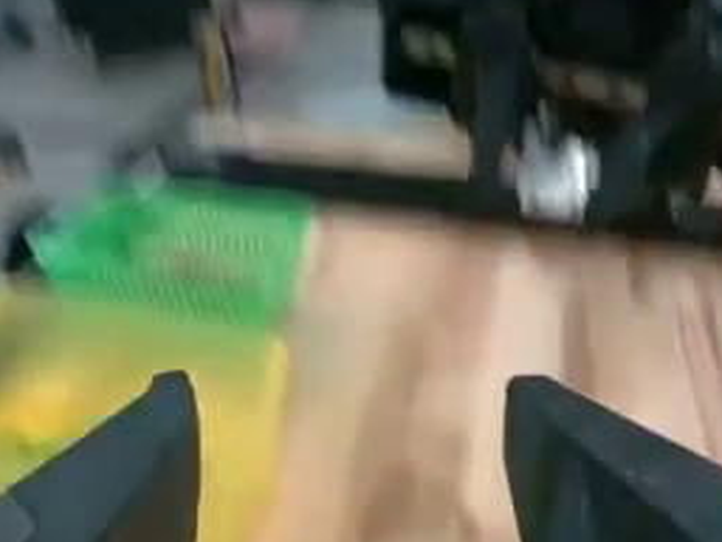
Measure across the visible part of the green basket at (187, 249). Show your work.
True size ≈ 15.6 cm
Opposite edges: (54, 228), (297, 265)
Apparent size = √((297 - 54)² + (265 - 228)²) = 246 px
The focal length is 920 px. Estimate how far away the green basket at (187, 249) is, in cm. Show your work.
Distance = focal length · true size / apparent size = 920 · 15.6 / 246 = 58.3 cm
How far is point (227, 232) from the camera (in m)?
0.63
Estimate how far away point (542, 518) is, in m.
0.09
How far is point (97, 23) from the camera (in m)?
3.75
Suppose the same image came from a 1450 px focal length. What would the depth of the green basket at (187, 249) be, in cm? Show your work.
Distance = focal length · true size / apparent size = 1450 · 15.6 / 246 = 92.0 cm
